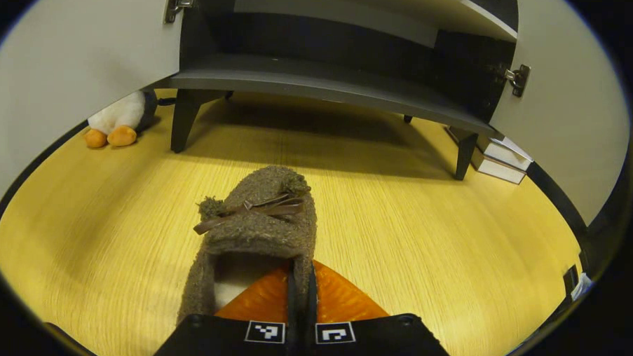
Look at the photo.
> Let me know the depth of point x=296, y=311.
8.6 cm, roughly.
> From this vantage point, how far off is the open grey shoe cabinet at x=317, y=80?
I'd estimate 22.3 cm.
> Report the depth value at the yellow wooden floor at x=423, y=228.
Around 23.4 cm.
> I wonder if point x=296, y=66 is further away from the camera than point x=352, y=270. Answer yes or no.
yes
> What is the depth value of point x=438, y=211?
I'd say 26.1 cm.
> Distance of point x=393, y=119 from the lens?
Point x=393, y=119 sits about 49.3 cm away.
